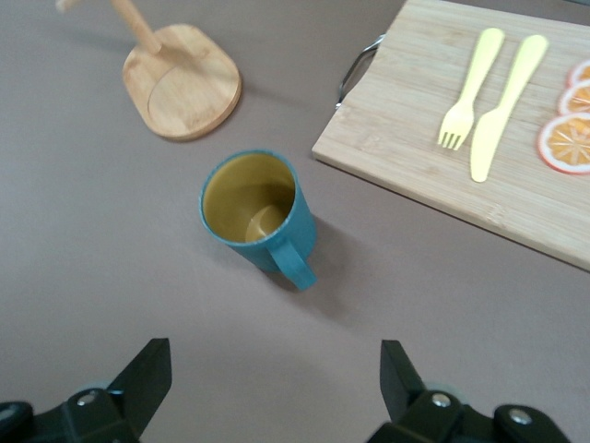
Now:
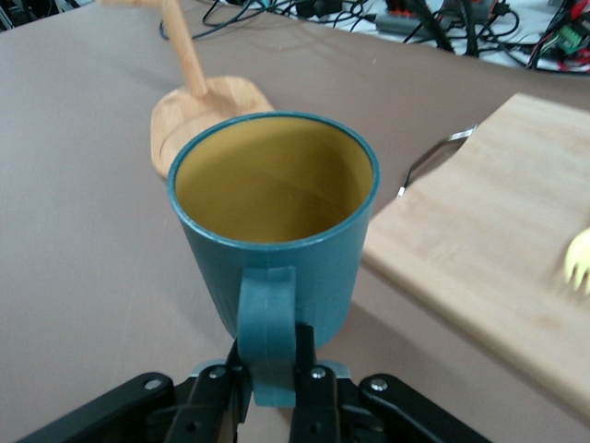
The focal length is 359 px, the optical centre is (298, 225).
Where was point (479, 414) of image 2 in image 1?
[401, 229]
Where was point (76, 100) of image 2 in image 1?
[42, 79]
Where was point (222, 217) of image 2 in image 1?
[237, 165]
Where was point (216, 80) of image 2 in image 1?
[163, 31]
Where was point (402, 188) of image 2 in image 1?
[338, 103]
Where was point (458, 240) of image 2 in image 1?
[379, 132]
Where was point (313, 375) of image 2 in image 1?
on the gripper
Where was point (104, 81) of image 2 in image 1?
[55, 53]
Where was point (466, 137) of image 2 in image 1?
[377, 48]
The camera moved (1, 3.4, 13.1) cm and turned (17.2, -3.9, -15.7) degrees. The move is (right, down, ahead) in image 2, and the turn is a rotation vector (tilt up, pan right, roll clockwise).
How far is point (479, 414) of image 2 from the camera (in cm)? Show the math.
In image 1: (401, 229)
Lens distortion: small
With the camera's turn undone = (401, 229) rotated by (-17.2, 3.9, 15.7) degrees = (414, 375)
Disparity in x = 414 - 479 = -65 px
Pixels from centre = 414 - 298 = 116 px
Depth = (focal length × move right - pixels from centre × move ahead) / disparity = (359 × 1 - 116 × 13.1) / (-65) = (359 - 1519.6) / (-65) = -1160.6 / (-65) = 17.9 cm
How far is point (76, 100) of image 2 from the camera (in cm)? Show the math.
In image 1: (42, 79)
Lens distortion: small
With the camera's turn undone = (42, 79) rotated by (-17.2, 3.9, 15.7) degrees = (126, 145)
Disparity in x = 126 - 76 = 50 px
Pixels from centre = 126 - 298 = -172 px
Depth = (focal length × move right - pixels from centre × move ahead) / disparity = (359 × 1 - (-172) × 13.1) / 50 = (359 - (-2253.2)) / 50 = 2612.2 / 50 = 52.2 cm
